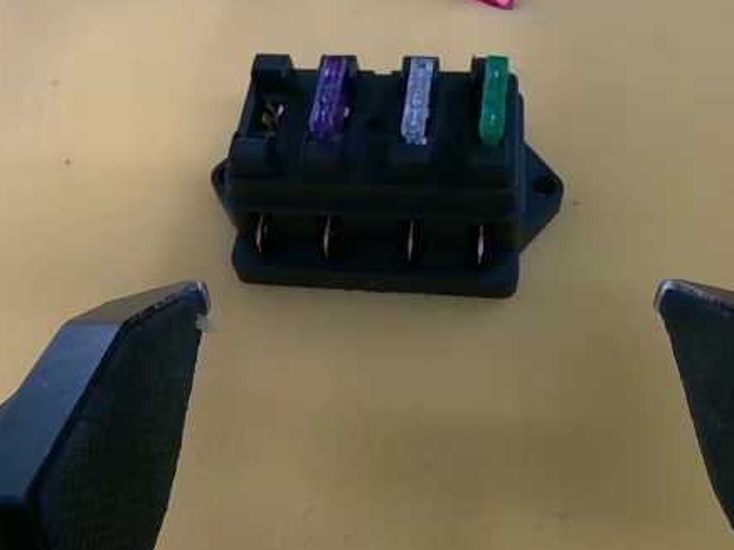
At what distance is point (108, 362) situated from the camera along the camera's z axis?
70 mm

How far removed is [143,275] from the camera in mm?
157

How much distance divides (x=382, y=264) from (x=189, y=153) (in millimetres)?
65

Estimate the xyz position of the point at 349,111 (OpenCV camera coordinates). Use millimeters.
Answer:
(-4, -33, 134)

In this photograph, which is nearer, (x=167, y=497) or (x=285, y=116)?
(x=167, y=497)

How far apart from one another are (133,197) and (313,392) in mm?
71

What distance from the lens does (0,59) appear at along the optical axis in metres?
0.20

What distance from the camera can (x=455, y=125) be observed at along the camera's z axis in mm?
132

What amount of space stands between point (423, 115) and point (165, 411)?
0.238 feet

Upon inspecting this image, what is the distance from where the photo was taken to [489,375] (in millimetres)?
139

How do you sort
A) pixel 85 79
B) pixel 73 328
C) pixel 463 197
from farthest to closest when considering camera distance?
pixel 85 79, pixel 463 197, pixel 73 328

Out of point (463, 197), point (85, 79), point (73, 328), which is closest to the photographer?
point (73, 328)

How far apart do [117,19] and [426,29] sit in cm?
9.5

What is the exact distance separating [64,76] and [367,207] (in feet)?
0.37

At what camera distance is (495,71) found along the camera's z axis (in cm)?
12.6

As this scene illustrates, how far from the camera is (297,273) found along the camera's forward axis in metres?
0.14

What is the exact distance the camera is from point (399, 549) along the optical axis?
12.3cm

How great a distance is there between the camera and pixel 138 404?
76mm

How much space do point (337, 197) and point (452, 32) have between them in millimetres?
82

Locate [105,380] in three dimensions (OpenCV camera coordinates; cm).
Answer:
(-2.7, 1.1, 6.8)

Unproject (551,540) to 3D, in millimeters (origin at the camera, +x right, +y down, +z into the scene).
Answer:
(33, 47, 118)

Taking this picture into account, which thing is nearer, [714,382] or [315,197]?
[714,382]

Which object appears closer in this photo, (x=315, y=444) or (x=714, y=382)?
(x=714, y=382)
